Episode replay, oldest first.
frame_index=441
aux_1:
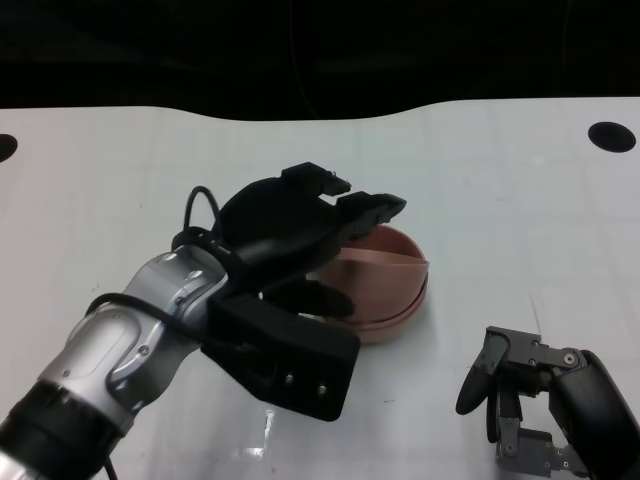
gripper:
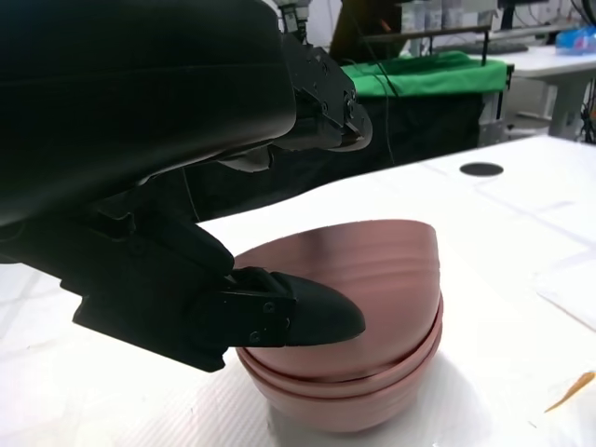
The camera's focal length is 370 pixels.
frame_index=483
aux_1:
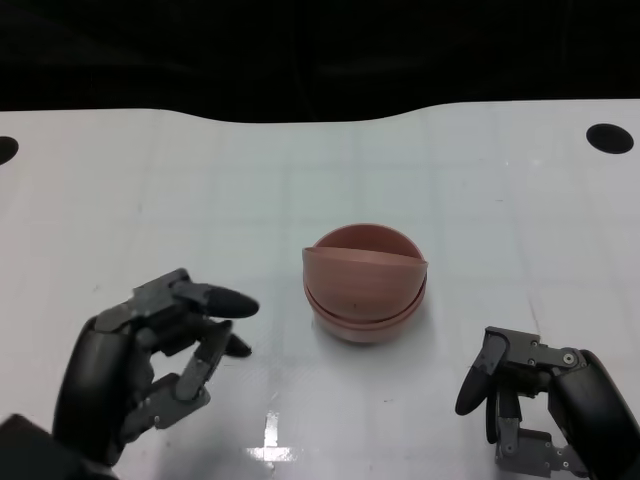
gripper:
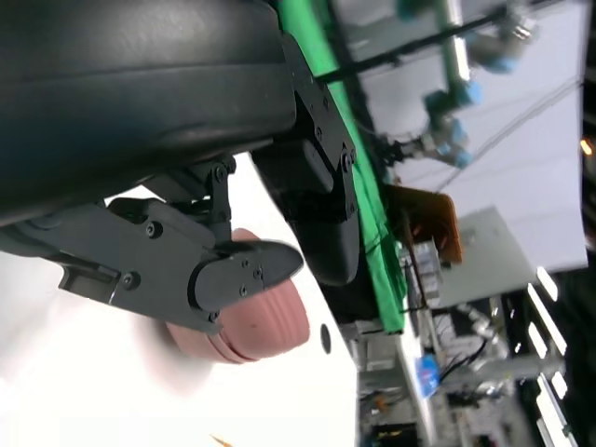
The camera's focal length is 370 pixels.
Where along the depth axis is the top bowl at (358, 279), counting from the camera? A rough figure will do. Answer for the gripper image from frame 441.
15 cm
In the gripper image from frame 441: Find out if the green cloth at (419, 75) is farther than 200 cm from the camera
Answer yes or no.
no
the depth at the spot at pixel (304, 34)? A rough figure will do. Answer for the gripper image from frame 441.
125 cm
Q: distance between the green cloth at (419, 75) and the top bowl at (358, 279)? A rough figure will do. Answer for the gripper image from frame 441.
84 cm
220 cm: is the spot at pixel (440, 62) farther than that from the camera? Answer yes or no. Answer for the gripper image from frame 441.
no
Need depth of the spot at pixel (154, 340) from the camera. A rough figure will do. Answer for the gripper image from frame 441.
9 cm
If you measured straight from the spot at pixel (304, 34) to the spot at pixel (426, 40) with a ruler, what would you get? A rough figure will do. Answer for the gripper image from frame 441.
41 cm
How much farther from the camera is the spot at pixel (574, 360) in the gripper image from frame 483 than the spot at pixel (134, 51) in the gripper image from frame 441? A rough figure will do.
375 cm
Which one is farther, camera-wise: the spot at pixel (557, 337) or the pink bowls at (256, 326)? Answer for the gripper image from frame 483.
the spot at pixel (557, 337)
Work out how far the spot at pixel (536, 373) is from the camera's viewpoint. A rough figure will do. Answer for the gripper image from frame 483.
238 cm
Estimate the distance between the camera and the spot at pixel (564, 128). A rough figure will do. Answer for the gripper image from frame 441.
118 cm
